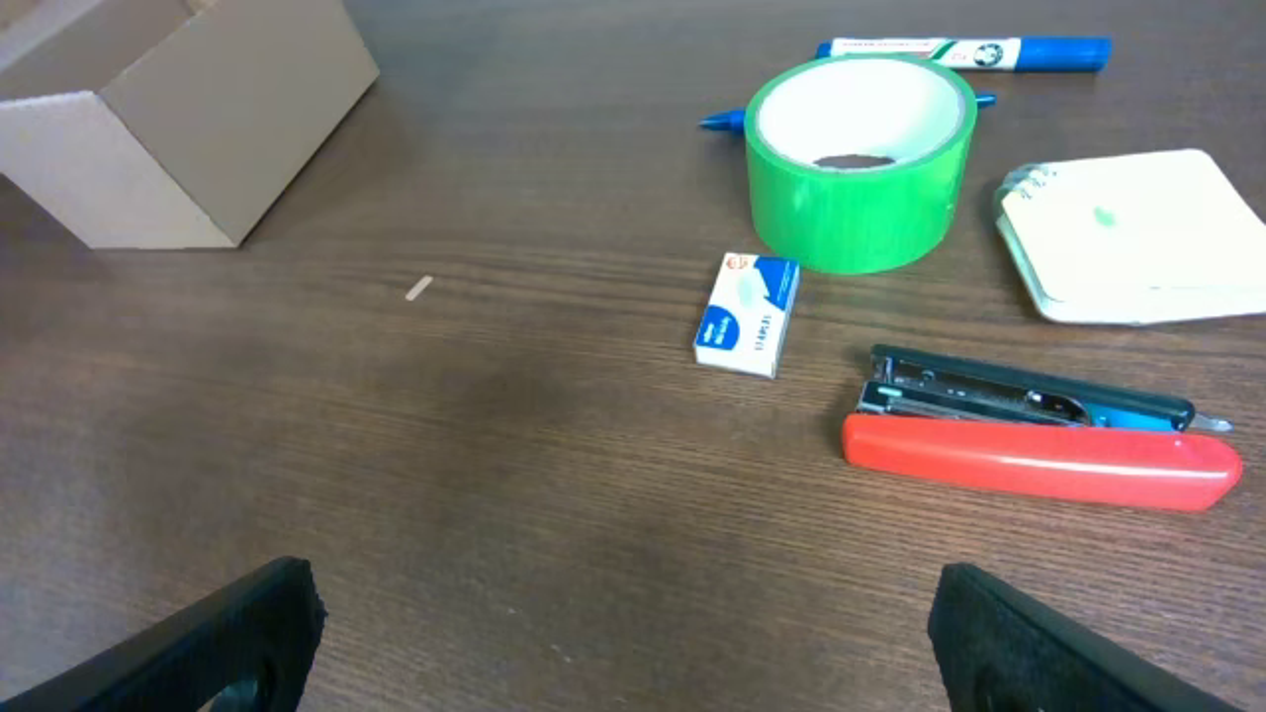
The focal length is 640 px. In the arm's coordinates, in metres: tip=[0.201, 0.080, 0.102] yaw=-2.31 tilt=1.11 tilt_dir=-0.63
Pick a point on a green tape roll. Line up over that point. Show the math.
Green tape roll: at (855, 220)
Where the gripper would land: below the picture
Error right in the picture ≈ 0.072 m
Error up in the picture ≈ 0.166 m
Picture right, in the arm's axes = (cos(yaw), sin(yaw)) = (cos(-2.31), sin(-2.31)) = (-0.674, -0.739)
Picture up, in the arm's axes = (-sin(yaw), cos(yaw)) = (0.739, -0.674)
Move = error right · picture right + error up · picture up = 0.072 · (-0.674, -0.739) + 0.166 · (0.739, -0.674) = (0.074, -0.165) m
Target = tip + move = (0.201, 0.080) + (0.074, -0.165) = (0.275, -0.085) m
Distance to move = √(0.074² + (-0.165)²) = 0.181 m
Lined up before moving (within 0.02 m)? 0.181 ≥ 0.02, so no
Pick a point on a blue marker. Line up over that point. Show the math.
Blue marker: at (1013, 52)
Where the gripper would land: below the picture
Error right in the picture ≈ 0.178 m
Error up in the picture ≈ 0.293 m
Picture right, in the arm's axes = (cos(yaw), sin(yaw)) = (cos(-2.31), sin(-2.31)) = (-0.674, -0.739)
Picture up, in the arm's axes = (-sin(yaw), cos(yaw)) = (0.739, -0.674)
Move = error right · picture right + error up · picture up = 0.178 · (-0.674, -0.739) + 0.293 · (0.739, -0.674) = (0.097, -0.329) m
Target = tip + move = (0.201, 0.080) + (0.097, -0.329) = (0.298, -0.249) m
Distance to move = √(0.097² + (-0.329)²) = 0.343 m
Lined up before moving (within 0.02 m)? 0.343 ≥ 0.02, so no
